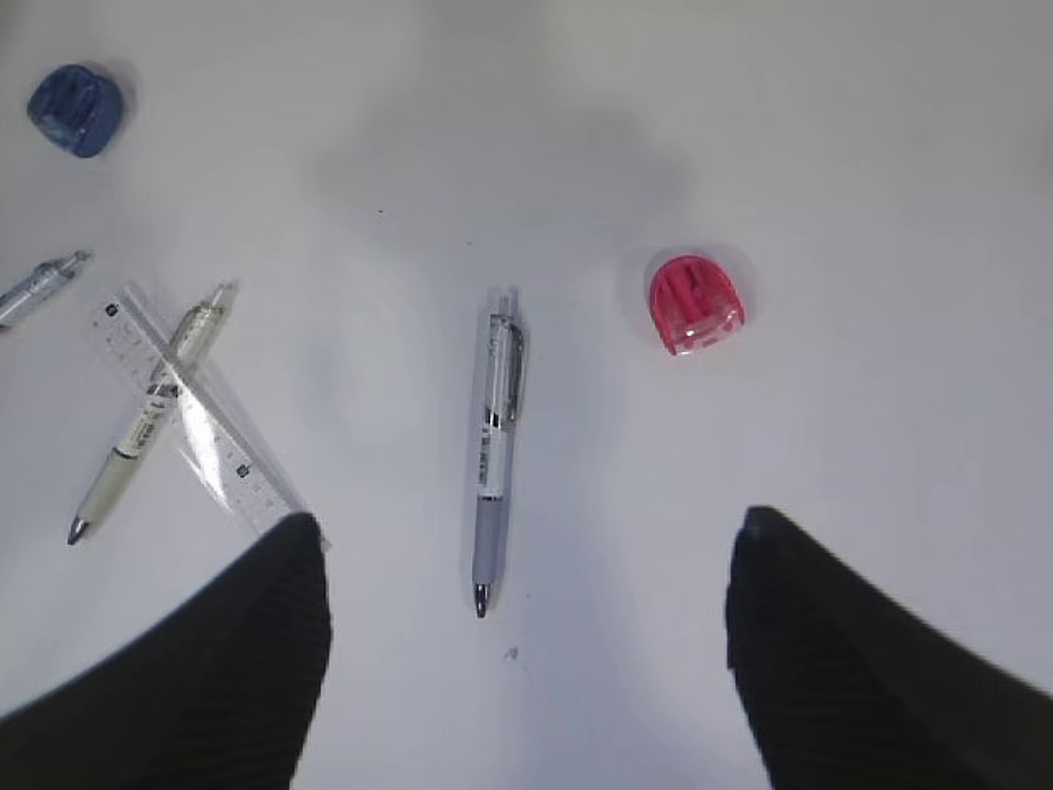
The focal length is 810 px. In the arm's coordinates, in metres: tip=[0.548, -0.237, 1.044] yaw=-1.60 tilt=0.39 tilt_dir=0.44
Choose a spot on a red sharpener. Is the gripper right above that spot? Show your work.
Red sharpener: pixel (696, 305)
Going straight down, the gripper lands at: (611, 374)
Gap right in the image ≈ 0.037 m
Gap up in the image ≈ 0.032 m
Image right, in the arm's axes = (cos(yaw), sin(yaw)) = (cos(-1.60), sin(-1.60)) = (-0.029, -1.000)
Image up, in the arm's axes = (-sin(yaw), cos(yaw)) = (1.000, -0.029)
Move = gap right × image right + gap up × image up = 0.037 × (-0.029, -1.000) + 0.032 × (1.000, -0.029) = (0.031, -0.038) m
New position = tip + move = (0.548, -0.237) + (0.031, -0.038) = (0.579, -0.275) m
Length of the move = √(0.031² + (-0.038)²) = 0.049 m
Lined up (within 0.02 m)? 0.049 ≥ 0.02, so no
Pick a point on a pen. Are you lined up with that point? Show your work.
Pen: pixel (199, 328)
Going straight down, the gripper lands at: (611, 374)
Gap right in the image ≈ -0.201 m
Gap up in the image ≈ 0.020 m
Image right, in the arm's axes = (cos(yaw), sin(yaw)) = (cos(-1.60), sin(-1.60)) = (-0.029, -1.000)
Image up, in the arm's axes = (-sin(yaw), cos(yaw)) = (1.000, -0.029)
Move = gap right × image right + gap up × image up = -0.201 × (-0.029, -1.000) + 0.020 × (1.000, -0.029) = (0.026, 0.200) m
New position = tip + move = (0.548, -0.237) + (0.026, 0.200) = (0.574, -0.037) m
Length of the move = √(0.026² + 0.200²) = 0.202 m
Lined up (within 0.02 m)? 0.202 ≥ 0.02, so no
